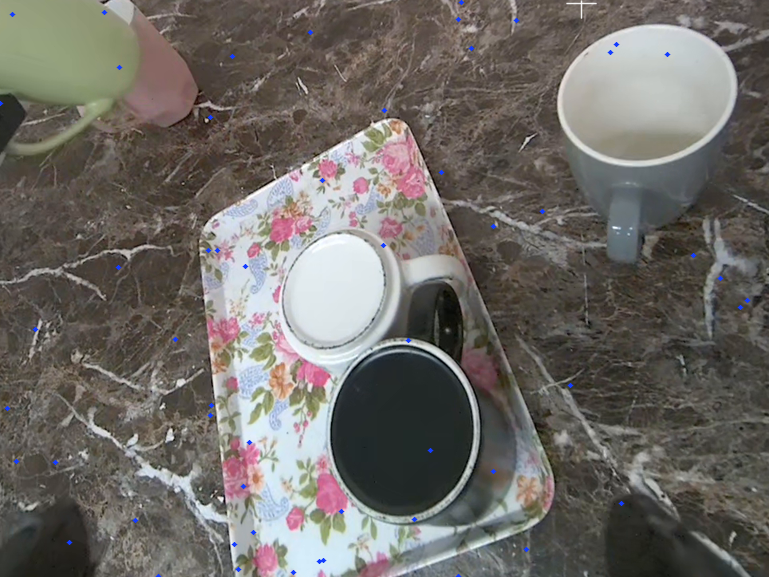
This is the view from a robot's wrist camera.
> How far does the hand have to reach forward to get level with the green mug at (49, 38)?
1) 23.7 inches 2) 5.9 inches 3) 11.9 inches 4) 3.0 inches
3) 11.9 inches
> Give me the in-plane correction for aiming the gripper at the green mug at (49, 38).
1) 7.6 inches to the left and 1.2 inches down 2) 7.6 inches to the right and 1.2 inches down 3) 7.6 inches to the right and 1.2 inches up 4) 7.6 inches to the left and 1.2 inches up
4) 7.6 inches to the left and 1.2 inches up
